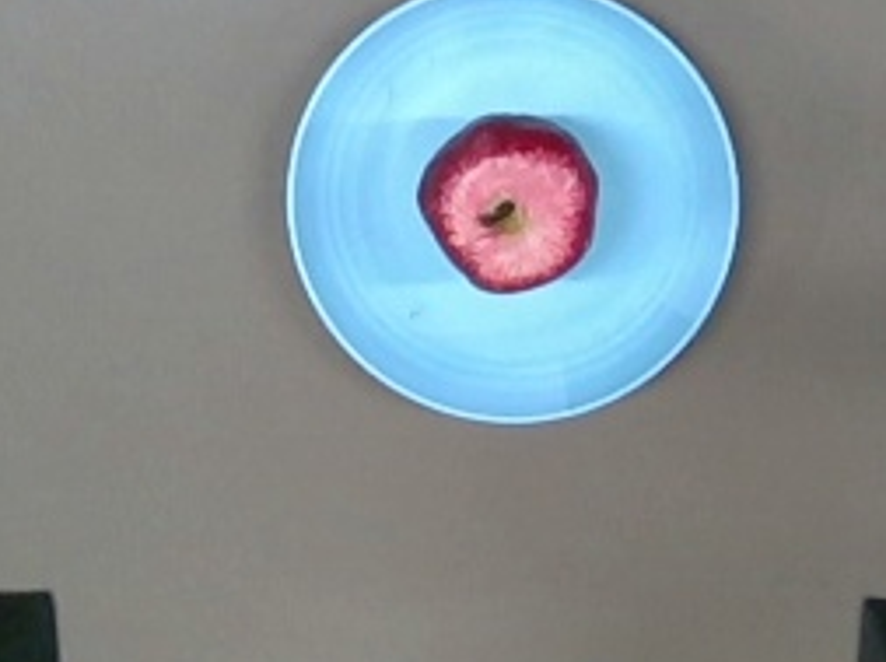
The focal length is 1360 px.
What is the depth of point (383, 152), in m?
0.612
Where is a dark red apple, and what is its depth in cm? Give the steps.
Location: (506, 194)
Edge pixels: (471, 123), (556, 276)
Size in pixels = √((556 − 471)² + (276 − 123)²) = 175 px
True size ≈ 7.0 cm
Depth = focal length × true size ÷ size in pixels = 1360 × 7.0 ÷ 175 = 54.4 cm
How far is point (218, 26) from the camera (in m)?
0.612
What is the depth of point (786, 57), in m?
0.612
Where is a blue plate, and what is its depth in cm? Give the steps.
Location: (474, 47)
Edge pixels: (288, 201), (737, 201)
Size in pixels = 737 − 288 = 449 px
True size ≈ 19.8 cm
Depth = focal length × true size ÷ size in pixels = 1360 × 19.8 ÷ 449 = 60.0 cm
